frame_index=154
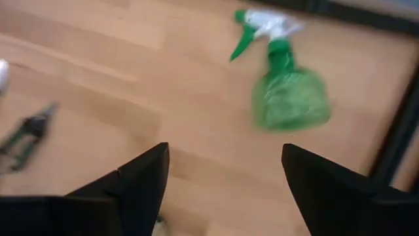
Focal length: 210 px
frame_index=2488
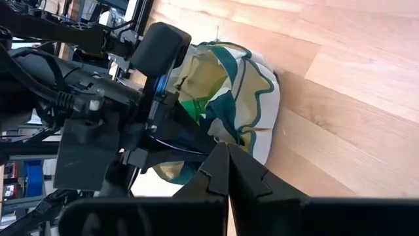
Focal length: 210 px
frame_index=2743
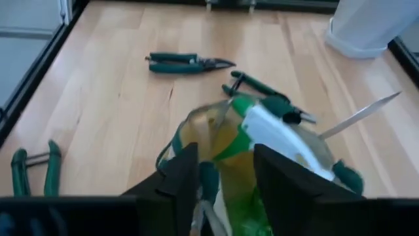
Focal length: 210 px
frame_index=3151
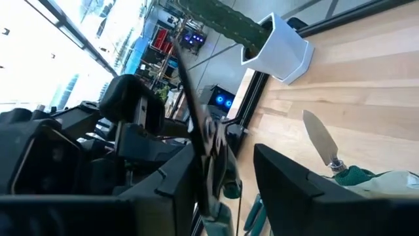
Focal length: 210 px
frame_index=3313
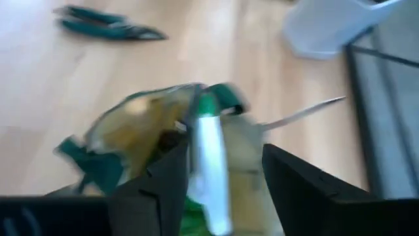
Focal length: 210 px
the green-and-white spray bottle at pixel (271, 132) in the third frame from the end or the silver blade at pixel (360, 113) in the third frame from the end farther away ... the silver blade
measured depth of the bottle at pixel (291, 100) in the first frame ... 242 millimetres
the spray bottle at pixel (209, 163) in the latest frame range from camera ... 136 millimetres
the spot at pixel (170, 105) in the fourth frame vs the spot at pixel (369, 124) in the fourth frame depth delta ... 1930 millimetres
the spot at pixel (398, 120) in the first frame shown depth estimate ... 278 millimetres
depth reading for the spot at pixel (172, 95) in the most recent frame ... 169 millimetres
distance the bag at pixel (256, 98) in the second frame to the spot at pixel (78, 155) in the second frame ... 175 millimetres
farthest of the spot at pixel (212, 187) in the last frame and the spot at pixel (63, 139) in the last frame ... the spot at pixel (63, 139) in the last frame
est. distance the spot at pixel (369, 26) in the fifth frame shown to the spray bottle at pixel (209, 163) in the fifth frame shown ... 389 millimetres
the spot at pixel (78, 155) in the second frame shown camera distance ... 133 millimetres
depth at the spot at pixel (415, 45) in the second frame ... 213 millimetres
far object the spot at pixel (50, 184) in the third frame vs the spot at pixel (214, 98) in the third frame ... the spot at pixel (214, 98) in the third frame
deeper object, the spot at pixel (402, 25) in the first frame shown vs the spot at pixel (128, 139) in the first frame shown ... the spot at pixel (128, 139) in the first frame shown
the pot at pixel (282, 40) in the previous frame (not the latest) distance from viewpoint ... 494 millimetres
